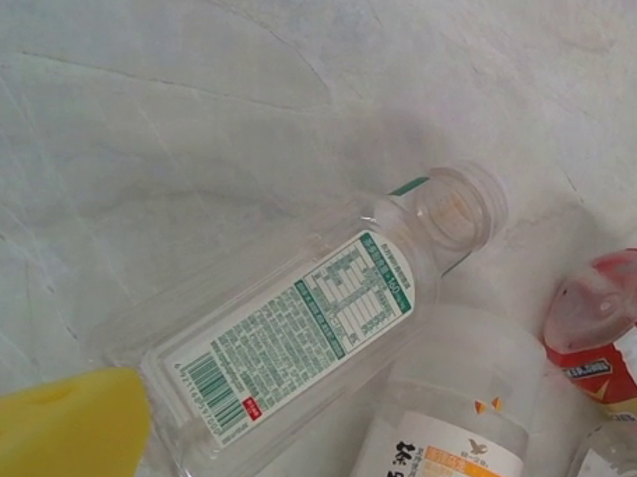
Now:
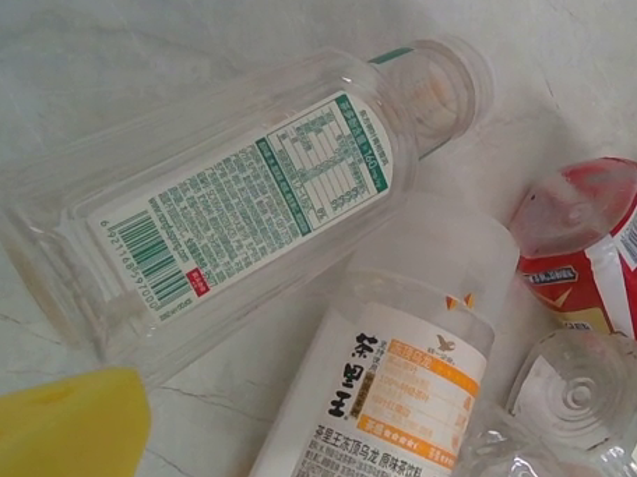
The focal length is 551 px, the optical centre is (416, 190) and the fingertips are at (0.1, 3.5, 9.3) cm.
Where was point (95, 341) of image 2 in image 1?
[171, 463]
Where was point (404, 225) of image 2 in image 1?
[432, 337]
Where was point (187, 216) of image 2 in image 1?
[241, 353]
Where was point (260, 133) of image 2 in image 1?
[297, 275]
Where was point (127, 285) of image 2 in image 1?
[196, 415]
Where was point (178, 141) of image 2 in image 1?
[232, 290]
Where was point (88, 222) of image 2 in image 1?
[165, 365]
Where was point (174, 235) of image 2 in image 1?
[231, 370]
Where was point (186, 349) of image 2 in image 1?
[244, 467]
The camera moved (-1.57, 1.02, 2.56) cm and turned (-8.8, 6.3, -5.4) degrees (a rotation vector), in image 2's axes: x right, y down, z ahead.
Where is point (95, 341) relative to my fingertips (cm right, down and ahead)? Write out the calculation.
In image 1: (171, 463)
Lens distortion: small, but the point shifts too little to triangulate reliably
Depth ≈ 10.6 cm
Right of the camera = (x - centre x) · depth / focal length = (95 - 416) · 10.6 / 551 = -6.2 cm
Down from the camera = (y - centre y) · depth / focal length = (341 - 190) · 10.6 / 551 = 2.9 cm
Offset = (right, down, depth) - fingertips = (-6.2, 2.9, 10.6) - (0.1, 3.5, 9.3) = (-6.3, -0.6, 1.3) cm
If I closed now, would that point be between the fingertips? no
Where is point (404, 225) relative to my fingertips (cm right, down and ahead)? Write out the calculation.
In image 1: (432, 337)
Lens distortion: small
Without the rotation = (432, 337) rotated by (8.8, -6.3, 5.4) degrees = (362, 248)
Shift in x = 362 - 404 = -42 px
Pixels from centre = 362 - 416 = -54 px
Depth = (focal length · move right - pixels from centre · move ahead) / shift = (551 · (-1.57) - (-54) · 2.56) / (-42) = (-865.07 - (-138.24)) / (-42) = -726.83 / (-42) = 17.3 cm
Right of the camera = (x - centre x) · depth / focal length = (404 - 416) · 17.3 / 551 = -0.4 cm
Down from the camera = (y - centre y) · depth / focal length = (225 - 190) · 17.3 / 551 = 1.1 cm
Offset = (right, down, depth) - fingertips = (-0.4, 1.1, 17.3) - (0.1, 3.5, 9.3) = (-0.5, -2.4, 8.0) cm
If I closed now, would that point be between the fingertips? no
